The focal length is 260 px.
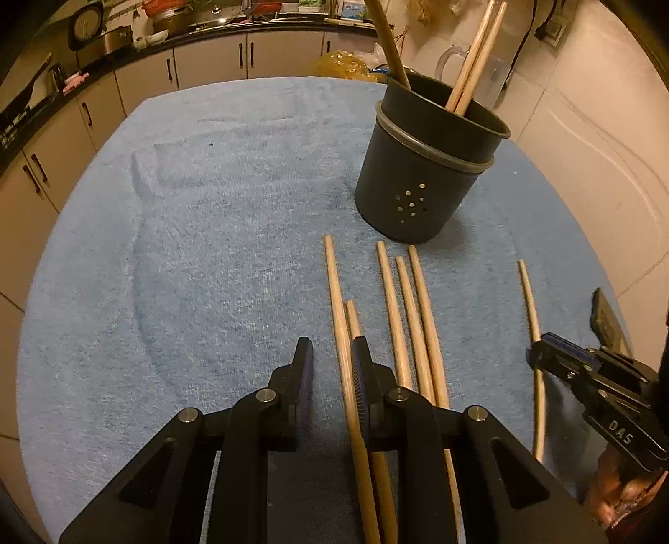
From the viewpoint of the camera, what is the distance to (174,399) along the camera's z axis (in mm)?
105

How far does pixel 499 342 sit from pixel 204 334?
18.6cm

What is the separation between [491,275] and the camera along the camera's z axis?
175mm

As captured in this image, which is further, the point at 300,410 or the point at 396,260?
the point at 396,260

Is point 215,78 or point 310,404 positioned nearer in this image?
point 310,404

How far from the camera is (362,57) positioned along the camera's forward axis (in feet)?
2.672

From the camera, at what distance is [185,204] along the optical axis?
0.556ft

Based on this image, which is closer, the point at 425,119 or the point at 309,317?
the point at 425,119

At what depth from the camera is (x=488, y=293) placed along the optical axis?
16.6cm

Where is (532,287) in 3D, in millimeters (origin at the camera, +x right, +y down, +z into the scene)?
(175, 8, 177)

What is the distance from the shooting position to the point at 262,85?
12.26 inches

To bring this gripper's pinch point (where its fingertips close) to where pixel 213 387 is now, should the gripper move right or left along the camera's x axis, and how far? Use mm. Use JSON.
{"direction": "left", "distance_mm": 61}

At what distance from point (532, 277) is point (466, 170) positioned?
14.3 centimetres

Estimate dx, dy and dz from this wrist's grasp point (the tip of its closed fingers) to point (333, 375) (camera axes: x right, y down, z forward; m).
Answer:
(0.001, 0.015, -0.005)

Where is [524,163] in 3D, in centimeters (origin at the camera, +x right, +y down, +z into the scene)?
(33.1, -19.9, 32.0)

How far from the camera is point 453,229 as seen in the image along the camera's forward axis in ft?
0.635

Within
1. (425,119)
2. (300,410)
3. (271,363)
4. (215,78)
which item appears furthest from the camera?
(215,78)

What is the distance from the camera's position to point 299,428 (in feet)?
0.226

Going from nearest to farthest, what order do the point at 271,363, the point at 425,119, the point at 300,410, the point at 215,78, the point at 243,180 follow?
the point at 300,410 < the point at 425,119 < the point at 271,363 < the point at 243,180 < the point at 215,78

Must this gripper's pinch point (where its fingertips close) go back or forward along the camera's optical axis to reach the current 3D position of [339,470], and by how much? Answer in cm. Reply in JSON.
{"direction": "back", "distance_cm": 3.0}

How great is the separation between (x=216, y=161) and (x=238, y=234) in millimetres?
96

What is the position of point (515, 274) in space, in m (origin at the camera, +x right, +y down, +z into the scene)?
(0.157, -0.004, 0.181)

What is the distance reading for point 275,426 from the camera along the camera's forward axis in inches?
2.60

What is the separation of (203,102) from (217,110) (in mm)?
53

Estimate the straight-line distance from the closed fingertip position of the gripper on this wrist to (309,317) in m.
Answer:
0.021

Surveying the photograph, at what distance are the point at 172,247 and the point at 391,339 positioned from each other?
0.499 feet

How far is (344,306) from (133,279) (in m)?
0.140
